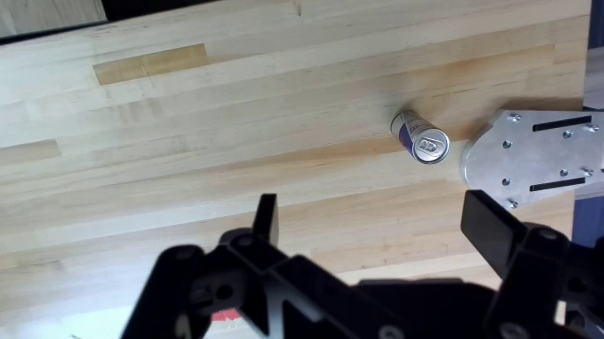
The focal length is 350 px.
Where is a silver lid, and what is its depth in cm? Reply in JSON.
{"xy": [431, 145], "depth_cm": 47.2}
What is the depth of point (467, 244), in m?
0.69
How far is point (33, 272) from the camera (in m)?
0.72
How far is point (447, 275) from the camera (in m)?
0.72
